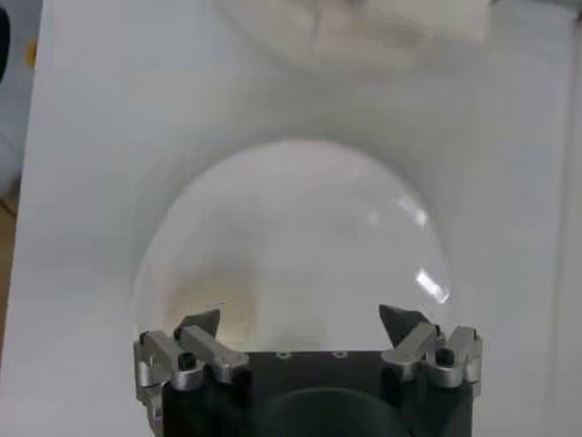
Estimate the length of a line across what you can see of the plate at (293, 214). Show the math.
Actual size ≈ 29.0 cm
Opposite edges: (149, 248), (440, 242)
Apparent size = √((440 − 149)² + (248 − 242)²) = 291 px
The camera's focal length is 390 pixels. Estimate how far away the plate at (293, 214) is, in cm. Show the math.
Distance = focal length × actual size / apparent size = 390 × 29.0 / 291 = 38.9 cm
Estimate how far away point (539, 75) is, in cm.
46.6
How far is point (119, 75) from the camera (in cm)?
35.0
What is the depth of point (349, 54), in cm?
40.4
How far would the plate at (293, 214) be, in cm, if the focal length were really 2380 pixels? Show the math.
Distance = focal length × actual size / apparent size = 2380 × 29.0 / 291 = 237.2 cm
